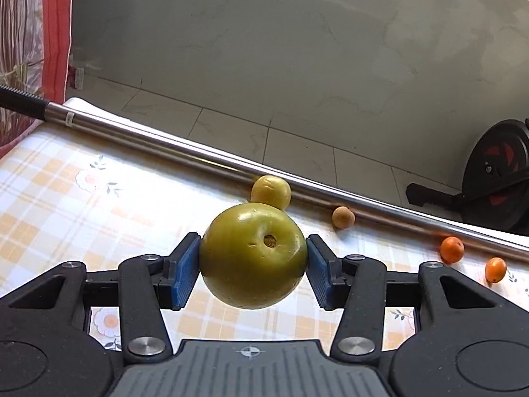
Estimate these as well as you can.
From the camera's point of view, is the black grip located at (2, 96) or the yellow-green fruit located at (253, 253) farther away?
The black grip.
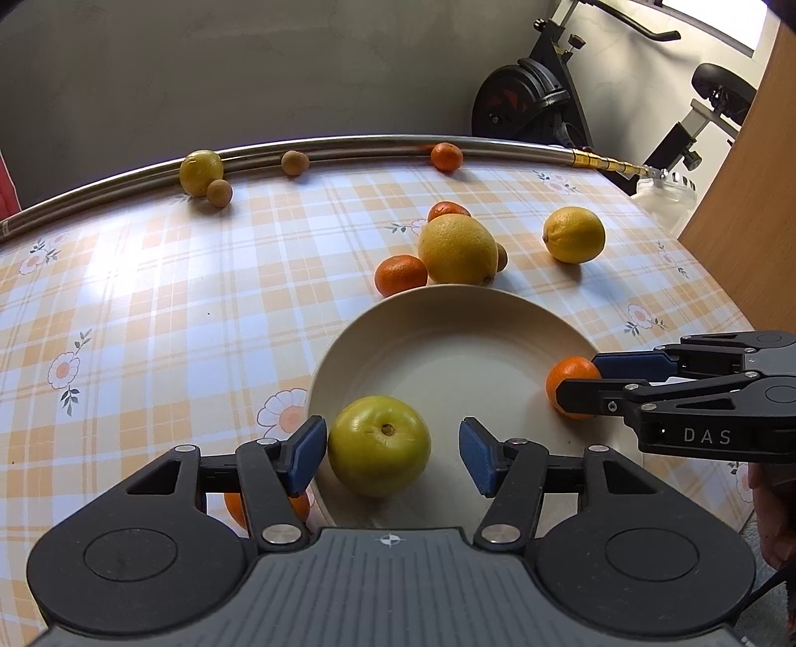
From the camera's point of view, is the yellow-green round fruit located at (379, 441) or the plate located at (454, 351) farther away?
The plate.
